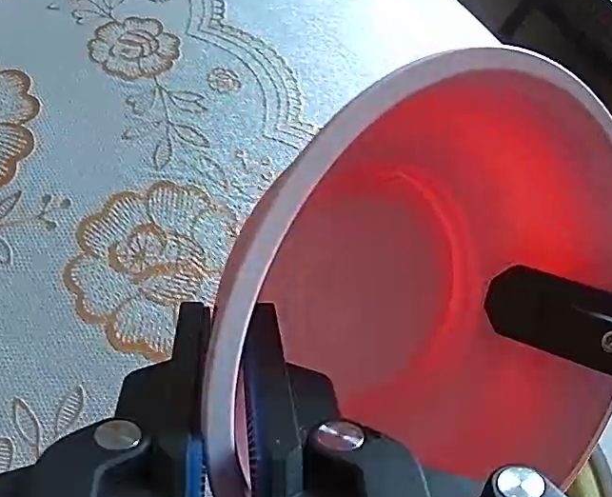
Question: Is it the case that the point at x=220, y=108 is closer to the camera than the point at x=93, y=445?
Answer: No.

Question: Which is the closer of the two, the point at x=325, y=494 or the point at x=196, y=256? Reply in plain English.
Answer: Comparing how far the point at x=325, y=494 and the point at x=196, y=256 are from the camera, the nearer is the point at x=325, y=494.

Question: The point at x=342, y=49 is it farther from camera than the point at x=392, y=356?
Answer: Yes.

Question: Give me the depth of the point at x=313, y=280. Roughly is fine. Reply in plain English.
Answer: Looking through the camera, the point at x=313, y=280 is about 6 inches away.

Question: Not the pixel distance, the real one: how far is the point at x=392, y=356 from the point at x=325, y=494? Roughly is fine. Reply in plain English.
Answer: The distance separating the point at x=392, y=356 and the point at x=325, y=494 is roughly 3 inches.

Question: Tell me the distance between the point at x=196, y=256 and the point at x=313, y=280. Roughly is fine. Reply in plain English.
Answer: Straight-line distance, the point at x=196, y=256 to the point at x=313, y=280: 6 inches.

